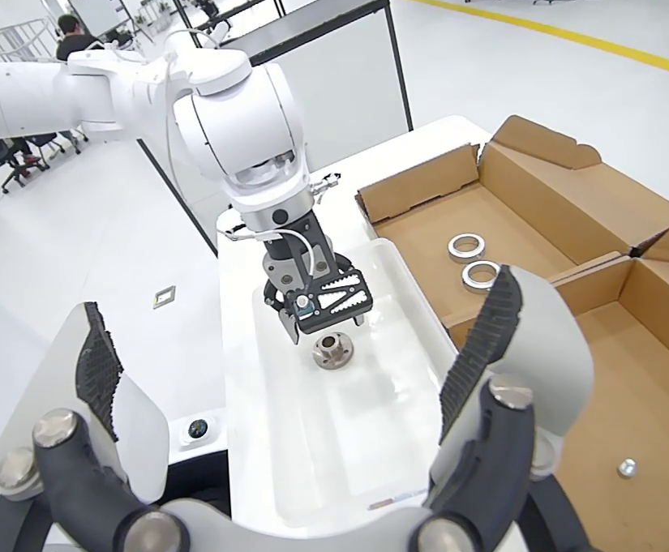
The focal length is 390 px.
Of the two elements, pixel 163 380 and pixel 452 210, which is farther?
pixel 163 380

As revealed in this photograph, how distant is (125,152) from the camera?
387.0 centimetres

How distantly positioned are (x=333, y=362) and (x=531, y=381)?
441 mm

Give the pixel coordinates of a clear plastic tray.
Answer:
[364, 434]

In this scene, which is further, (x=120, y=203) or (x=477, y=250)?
(x=120, y=203)

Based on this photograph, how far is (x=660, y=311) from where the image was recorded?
16.12 inches

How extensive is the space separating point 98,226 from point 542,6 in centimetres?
381.5

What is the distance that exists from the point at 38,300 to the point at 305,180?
2699mm

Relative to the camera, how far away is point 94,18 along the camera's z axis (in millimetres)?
4457

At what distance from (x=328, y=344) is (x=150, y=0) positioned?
662.6 cm

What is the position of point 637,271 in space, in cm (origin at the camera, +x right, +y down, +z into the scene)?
(32.3, -0.5, 42.7)

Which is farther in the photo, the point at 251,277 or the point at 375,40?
the point at 375,40

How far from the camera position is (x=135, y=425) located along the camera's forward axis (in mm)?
494

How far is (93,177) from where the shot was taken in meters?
3.702

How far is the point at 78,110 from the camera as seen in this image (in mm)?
427

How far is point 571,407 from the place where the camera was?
0.079m

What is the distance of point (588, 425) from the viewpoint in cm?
38.1

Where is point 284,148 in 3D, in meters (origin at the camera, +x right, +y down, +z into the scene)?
(-0.048, -0.111, 0.340)
